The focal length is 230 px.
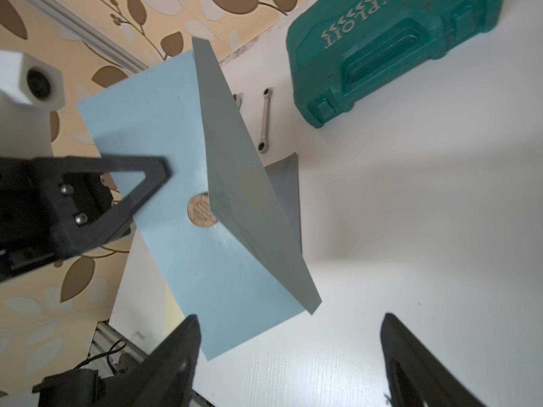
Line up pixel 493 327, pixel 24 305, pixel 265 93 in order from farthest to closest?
pixel 24 305, pixel 265 93, pixel 493 327

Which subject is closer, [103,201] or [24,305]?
[103,201]

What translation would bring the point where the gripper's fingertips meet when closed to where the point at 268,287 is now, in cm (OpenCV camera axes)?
(-0.9, 1.9, 10.5)

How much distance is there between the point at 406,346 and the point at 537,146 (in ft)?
0.79

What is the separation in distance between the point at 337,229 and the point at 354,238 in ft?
0.09

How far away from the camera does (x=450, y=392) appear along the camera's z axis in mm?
58

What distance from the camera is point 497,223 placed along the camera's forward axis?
0.19m

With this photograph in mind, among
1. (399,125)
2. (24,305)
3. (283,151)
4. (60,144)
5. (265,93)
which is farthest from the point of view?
(60,144)

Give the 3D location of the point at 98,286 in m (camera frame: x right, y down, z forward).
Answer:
(-0.500, 0.225, 0.705)

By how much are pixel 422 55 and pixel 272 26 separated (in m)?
0.41

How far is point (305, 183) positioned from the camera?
1.135 ft

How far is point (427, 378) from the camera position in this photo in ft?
0.21

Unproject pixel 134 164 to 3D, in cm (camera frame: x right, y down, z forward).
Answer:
(-11.2, -3.0, 19.6)

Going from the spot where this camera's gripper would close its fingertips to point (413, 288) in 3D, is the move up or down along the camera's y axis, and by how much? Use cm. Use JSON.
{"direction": "down", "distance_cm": 3.0}

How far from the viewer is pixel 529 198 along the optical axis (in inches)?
7.13

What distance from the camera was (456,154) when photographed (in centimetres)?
22.5

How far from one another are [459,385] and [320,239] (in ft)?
0.80

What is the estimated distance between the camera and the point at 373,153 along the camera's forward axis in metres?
0.29

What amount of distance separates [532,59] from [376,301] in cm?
27.5

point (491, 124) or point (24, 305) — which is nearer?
point (491, 124)

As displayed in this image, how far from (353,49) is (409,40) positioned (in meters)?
0.07

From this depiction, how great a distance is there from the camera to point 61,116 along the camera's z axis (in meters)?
0.66

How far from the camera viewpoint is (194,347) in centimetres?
9.9

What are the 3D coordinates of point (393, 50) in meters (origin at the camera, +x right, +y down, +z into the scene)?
(0.151, -0.175, 0.266)

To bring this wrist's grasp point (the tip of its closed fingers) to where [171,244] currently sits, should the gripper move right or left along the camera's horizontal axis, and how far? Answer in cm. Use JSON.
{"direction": "left", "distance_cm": 9.3}

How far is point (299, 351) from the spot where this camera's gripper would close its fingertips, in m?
0.22

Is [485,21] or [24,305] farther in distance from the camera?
[24,305]
